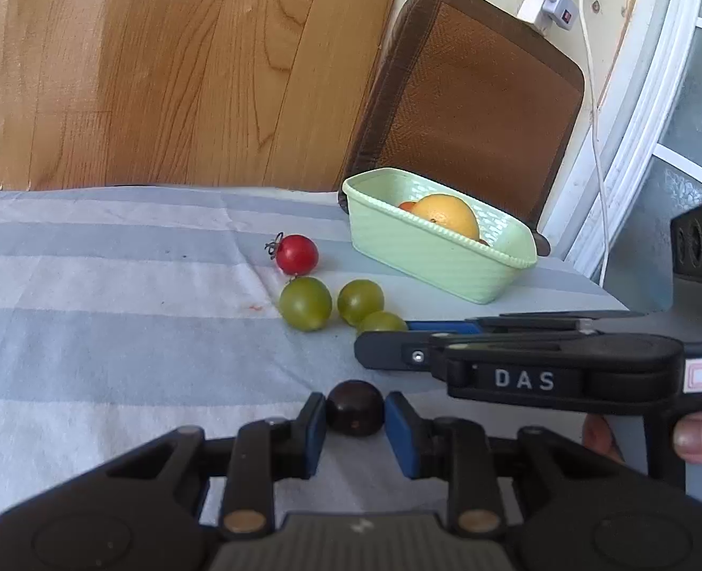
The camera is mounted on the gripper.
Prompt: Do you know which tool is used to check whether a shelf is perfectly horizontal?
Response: A spirit level

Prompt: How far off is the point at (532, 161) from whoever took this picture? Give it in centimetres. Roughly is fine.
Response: approx. 55 cm

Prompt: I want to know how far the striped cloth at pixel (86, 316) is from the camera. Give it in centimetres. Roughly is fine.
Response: approx. 17 cm

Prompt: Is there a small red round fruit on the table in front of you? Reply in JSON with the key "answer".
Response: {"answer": "yes"}

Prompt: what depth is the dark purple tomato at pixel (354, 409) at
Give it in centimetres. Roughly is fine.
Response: approx. 14 cm

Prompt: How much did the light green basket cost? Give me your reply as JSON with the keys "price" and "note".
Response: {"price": null, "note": "I can't tell the price from the photo"}

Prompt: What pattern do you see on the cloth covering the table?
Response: Wide grey and white stripes

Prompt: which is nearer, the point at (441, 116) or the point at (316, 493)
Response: the point at (316, 493)

